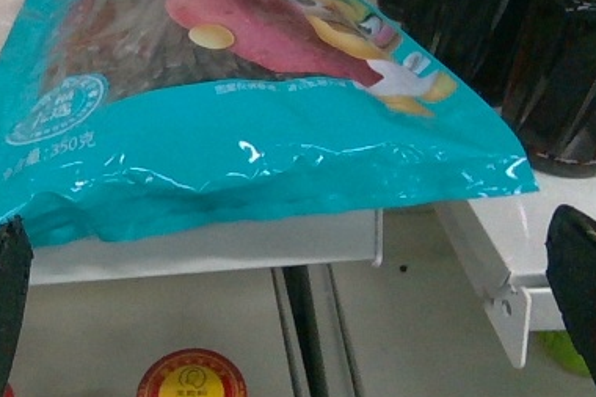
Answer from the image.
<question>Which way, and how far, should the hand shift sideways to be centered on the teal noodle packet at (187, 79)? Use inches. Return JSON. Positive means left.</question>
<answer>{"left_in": 0.9}</answer>
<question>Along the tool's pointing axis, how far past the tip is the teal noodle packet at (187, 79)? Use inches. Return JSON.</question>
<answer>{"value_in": 5.5}</answer>
